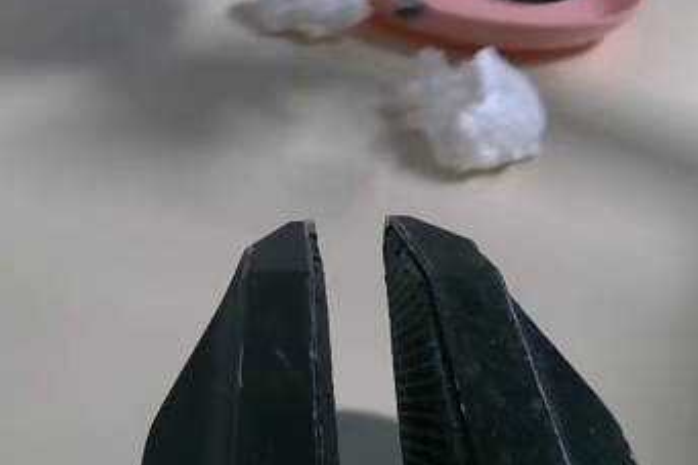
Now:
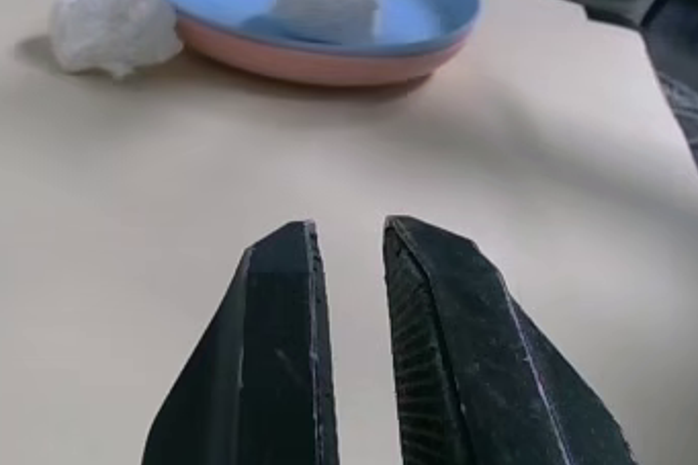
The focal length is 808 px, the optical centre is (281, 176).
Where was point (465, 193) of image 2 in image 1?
[625, 151]
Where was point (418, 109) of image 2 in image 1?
[586, 74]
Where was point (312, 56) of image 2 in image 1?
[488, 23]
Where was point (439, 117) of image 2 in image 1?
[605, 82]
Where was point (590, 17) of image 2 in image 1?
out of view
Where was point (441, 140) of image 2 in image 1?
[605, 102]
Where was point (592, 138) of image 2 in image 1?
out of view
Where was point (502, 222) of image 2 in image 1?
[658, 178]
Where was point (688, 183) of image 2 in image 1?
out of view
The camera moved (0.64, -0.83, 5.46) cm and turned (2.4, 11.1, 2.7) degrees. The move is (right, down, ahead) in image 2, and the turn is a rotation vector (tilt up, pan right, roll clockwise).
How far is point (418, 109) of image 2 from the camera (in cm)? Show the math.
Same point in image 1: (586, 74)
Lens distortion: small
Corrected for the turn = (586, 74) rotated by (-2.4, -11.1, -2.7) degrees = (412, 103)
Shift in x = 412 - 418 = -6 px, too small to triangulate
Estimated depth ~ 38.5 cm
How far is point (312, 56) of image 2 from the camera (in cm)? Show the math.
Same point in image 1: (488, 23)
Lens distortion: small
Corrected for the turn = (488, 23) rotated by (-2.4, -11.1, -2.7) degrees = (320, 56)
Shift in x = 320 - 312 = 8 px, too small to triangulate
Estimated depth ~ 37.4 cm
